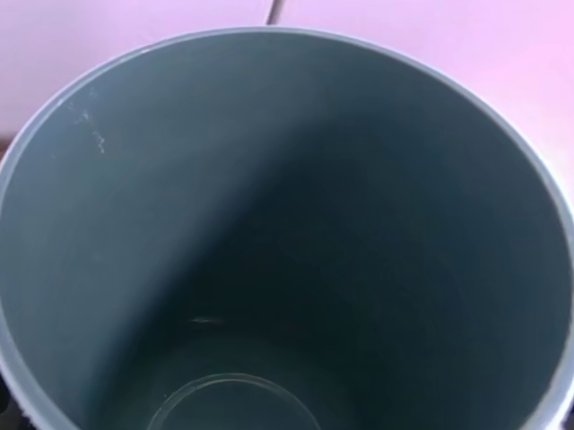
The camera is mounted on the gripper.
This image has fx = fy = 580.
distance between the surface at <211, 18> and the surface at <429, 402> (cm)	17.6
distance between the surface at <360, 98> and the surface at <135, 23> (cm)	15.1
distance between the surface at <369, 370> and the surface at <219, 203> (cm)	5.5
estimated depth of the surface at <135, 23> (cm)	22.8
